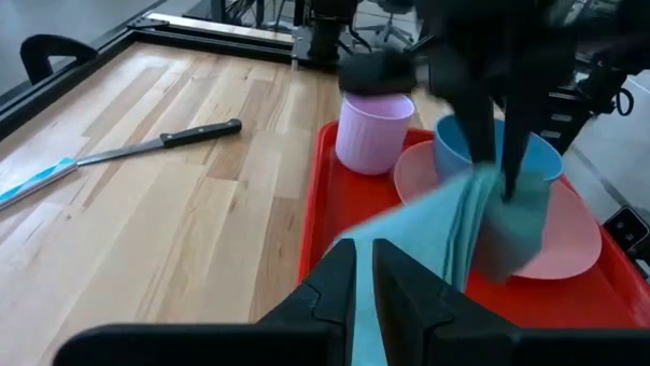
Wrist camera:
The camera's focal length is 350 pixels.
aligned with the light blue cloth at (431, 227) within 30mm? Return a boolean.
false
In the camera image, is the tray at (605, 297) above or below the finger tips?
below
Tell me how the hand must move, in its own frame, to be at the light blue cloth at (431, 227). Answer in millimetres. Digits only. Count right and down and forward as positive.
[43, 28, 83]
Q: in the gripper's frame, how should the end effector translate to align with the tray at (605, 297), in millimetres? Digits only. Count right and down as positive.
[272, 168]
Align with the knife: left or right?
left
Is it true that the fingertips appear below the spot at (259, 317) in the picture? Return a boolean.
false
